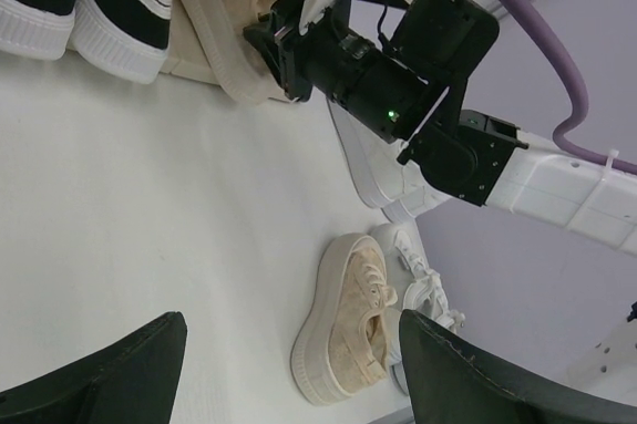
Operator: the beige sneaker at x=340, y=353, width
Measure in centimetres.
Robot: About 8.7 cm.
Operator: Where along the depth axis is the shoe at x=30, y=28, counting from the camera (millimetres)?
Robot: About 280 mm.
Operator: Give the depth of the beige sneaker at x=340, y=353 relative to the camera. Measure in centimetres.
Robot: About 44.1 cm.
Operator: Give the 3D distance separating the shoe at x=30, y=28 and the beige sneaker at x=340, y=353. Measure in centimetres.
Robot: About 36.8 cm.
